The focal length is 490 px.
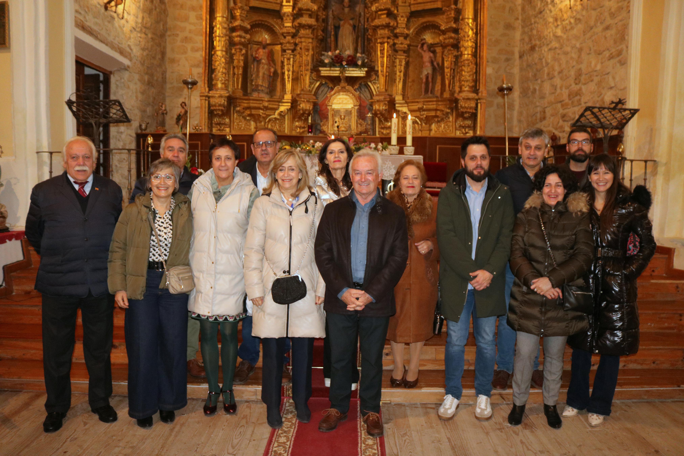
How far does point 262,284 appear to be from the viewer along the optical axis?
2.78 meters

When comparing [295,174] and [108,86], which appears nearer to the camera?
[295,174]

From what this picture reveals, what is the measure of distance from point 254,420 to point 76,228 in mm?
1565

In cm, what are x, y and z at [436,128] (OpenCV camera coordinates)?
(179, -189, 941)

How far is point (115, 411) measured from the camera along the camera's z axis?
308cm

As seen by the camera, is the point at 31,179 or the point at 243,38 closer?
the point at 31,179

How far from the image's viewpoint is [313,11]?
372 inches

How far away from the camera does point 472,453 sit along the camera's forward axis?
2709 mm

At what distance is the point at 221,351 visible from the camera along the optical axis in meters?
2.99

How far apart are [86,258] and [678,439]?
3.64m

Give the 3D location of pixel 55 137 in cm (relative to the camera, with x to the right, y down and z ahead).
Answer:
(-324, -103, 560)

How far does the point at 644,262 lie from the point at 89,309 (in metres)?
3.31

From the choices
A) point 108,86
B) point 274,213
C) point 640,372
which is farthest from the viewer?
point 108,86

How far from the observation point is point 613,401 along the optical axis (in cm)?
344

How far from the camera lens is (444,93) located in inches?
365

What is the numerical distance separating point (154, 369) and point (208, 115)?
7.03m

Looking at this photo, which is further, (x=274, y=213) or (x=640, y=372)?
(x=640, y=372)

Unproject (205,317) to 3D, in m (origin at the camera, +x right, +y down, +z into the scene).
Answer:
(-0.79, 0.52, 2.86)

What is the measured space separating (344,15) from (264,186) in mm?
7224

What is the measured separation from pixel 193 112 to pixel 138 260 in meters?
8.12

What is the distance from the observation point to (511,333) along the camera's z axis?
3.35m

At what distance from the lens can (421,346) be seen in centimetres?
329

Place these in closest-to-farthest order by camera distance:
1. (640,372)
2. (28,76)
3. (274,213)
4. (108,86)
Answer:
(274,213)
(640,372)
(28,76)
(108,86)
